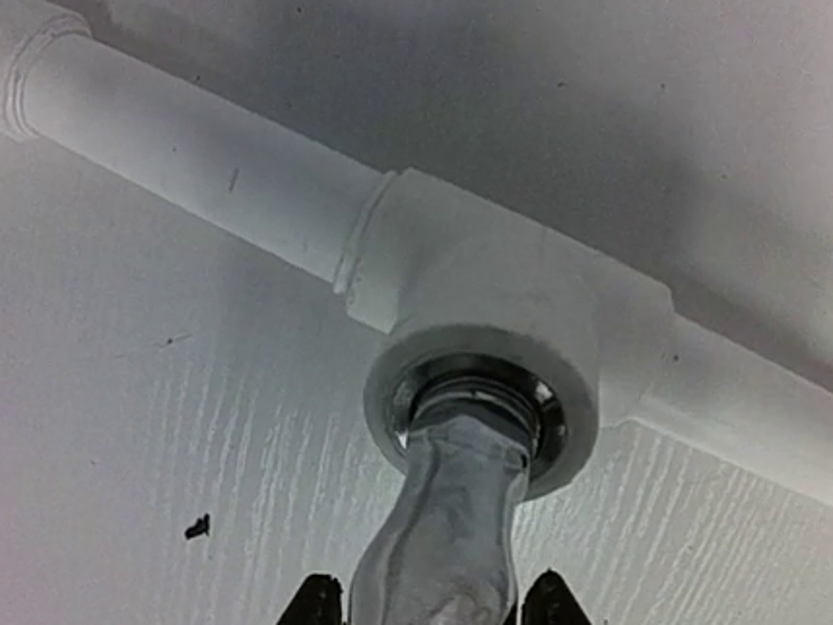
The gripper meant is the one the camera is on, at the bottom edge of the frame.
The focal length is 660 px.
Lateral shift needed to align the end effector with the white pipe located at (251, 177)?
A. right: 0.038 meters
B. left: 0.038 meters
=> B
Tell me the distance between the camera and the white pipe located at (251, 177).
A. 0.087 meters
B. 0.041 meters
C. 0.060 meters
D. 0.126 meters
=> D
From what the wrist cam shows, up or down to be dead-on the white pipe located at (251, 177)?
A. down
B. up
=> B
